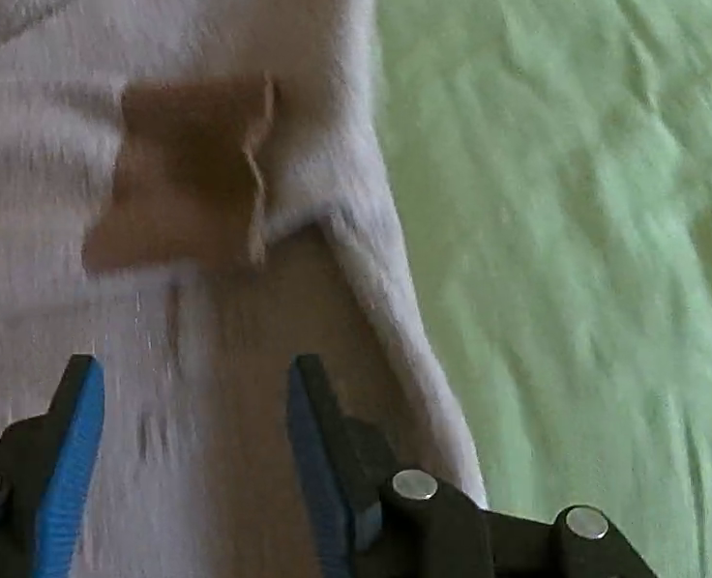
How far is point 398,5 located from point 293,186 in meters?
0.094

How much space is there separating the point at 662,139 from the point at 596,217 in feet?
0.139

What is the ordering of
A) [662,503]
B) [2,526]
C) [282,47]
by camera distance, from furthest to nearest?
[282,47] → [662,503] → [2,526]

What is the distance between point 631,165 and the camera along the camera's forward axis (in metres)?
0.190

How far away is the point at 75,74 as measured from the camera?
20.6cm

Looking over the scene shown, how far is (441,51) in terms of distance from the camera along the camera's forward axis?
209 mm

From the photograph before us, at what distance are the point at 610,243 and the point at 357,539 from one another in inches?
5.64

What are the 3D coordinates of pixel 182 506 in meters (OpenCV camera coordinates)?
(-0.052, 0.071, 0.175)

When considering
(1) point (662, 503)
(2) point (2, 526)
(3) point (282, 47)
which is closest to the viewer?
(2) point (2, 526)

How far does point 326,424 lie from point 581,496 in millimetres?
108

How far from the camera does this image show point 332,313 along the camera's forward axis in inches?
7.25

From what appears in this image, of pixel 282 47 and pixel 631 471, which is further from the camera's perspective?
pixel 282 47

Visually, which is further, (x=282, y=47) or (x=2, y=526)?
(x=282, y=47)

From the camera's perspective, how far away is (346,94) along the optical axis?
18.5 cm

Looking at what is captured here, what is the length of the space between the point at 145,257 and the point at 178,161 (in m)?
0.035

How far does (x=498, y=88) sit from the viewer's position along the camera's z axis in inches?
7.97

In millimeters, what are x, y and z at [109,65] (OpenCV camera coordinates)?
(-93, -88, 205)

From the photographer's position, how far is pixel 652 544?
6.19 inches

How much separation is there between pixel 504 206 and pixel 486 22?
0.076 meters

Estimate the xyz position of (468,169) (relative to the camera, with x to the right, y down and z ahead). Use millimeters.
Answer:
(39, -39, 196)

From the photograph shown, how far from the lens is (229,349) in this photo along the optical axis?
18.8 cm

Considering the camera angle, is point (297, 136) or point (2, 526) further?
point (297, 136)

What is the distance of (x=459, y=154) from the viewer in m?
0.198
